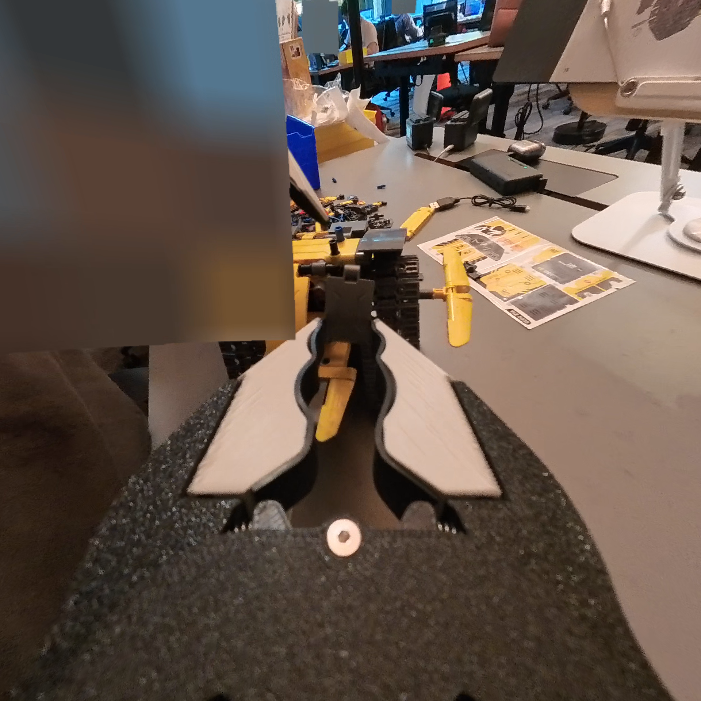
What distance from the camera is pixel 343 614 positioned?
0.142 feet

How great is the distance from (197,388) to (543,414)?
298 millimetres

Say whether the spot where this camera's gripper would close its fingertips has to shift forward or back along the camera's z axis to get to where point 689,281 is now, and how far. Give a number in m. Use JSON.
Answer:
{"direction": "forward", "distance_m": 0.126}

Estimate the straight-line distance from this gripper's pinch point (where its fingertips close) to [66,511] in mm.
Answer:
189

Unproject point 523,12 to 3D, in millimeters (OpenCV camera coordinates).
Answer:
(188, -368, 320)

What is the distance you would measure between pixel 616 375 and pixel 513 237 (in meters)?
0.221

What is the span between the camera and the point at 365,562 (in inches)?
1.94

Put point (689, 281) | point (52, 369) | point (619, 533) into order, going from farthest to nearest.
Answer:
point (689, 281)
point (52, 369)
point (619, 533)

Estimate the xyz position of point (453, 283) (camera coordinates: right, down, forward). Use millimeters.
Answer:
(66, -43, 189)

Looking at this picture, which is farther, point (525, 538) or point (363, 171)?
point (363, 171)

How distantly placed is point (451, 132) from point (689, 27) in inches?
17.75

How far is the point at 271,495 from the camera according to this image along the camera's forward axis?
0.212 feet

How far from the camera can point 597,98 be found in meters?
0.280

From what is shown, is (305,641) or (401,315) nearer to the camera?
(305,641)

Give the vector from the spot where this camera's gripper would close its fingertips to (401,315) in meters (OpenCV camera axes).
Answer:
(0.030, -0.006, 0.022)

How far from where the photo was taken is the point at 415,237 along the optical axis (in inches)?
16.39

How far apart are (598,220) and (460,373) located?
0.995 feet

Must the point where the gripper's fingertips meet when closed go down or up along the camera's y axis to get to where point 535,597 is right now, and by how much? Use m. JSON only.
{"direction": "down", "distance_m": 0.052}

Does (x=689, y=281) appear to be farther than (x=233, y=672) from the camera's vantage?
Yes

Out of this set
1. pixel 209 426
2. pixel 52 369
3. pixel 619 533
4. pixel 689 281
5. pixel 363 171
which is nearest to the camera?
pixel 209 426

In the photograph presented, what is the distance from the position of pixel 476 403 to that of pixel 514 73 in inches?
17.27

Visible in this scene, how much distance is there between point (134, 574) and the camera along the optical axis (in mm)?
50

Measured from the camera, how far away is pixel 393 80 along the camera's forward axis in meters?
3.033

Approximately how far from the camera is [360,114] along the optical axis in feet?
2.389

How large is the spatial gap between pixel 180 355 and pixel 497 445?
33.3cm

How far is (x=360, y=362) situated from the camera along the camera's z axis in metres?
0.197

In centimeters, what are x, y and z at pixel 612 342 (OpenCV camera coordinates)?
(22.0, -0.7, 24.7)
